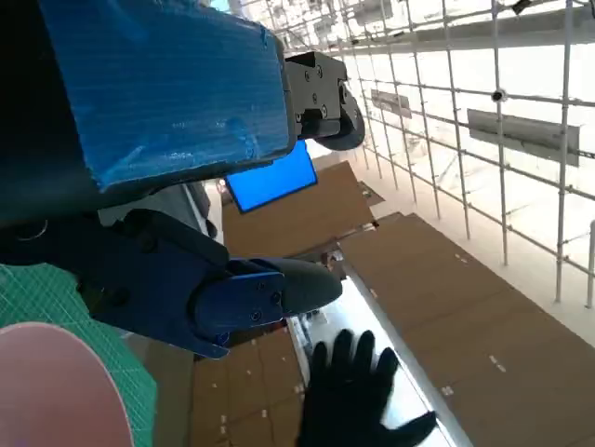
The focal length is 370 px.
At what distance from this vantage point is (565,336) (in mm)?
2117

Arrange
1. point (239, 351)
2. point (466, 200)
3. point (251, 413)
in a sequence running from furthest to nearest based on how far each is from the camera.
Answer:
point (466, 200) → point (239, 351) → point (251, 413)

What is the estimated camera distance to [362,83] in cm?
469.7

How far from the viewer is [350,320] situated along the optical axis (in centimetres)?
319.2

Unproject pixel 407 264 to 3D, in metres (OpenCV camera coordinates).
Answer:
(0.989, 0.339, 3.239)

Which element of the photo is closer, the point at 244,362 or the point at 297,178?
the point at 297,178

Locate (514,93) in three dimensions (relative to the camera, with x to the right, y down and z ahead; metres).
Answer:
(1.600, -0.968, 2.648)

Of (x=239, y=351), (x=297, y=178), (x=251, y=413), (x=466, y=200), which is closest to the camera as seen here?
(x=297, y=178)

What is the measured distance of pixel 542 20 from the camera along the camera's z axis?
2.213m

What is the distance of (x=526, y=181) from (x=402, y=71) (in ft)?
5.917

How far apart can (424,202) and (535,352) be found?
2432 mm

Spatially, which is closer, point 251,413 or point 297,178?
point 297,178

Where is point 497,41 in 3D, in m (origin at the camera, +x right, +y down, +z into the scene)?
(1.432, -1.309, 2.565)

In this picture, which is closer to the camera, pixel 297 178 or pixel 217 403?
pixel 297 178

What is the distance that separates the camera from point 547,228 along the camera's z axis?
2.807m

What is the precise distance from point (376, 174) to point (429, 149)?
1.297 m

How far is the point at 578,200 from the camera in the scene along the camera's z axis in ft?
8.232

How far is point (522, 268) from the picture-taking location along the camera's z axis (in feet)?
10.128

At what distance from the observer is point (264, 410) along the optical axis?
2262mm

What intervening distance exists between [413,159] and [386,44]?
132.0 cm

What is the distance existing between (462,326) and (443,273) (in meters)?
0.615

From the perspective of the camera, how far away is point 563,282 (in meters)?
2.792

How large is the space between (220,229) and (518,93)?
93.86 inches
